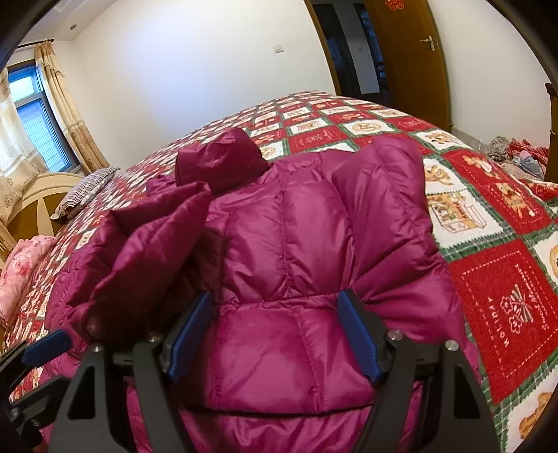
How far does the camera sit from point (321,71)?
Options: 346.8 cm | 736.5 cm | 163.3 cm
163.3 cm
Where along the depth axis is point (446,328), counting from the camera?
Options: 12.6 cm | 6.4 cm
6.4 cm
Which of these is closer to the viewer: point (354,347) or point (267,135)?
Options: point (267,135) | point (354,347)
point (354,347)
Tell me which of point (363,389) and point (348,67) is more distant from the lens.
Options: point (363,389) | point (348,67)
point (348,67)
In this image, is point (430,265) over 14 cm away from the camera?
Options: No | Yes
No
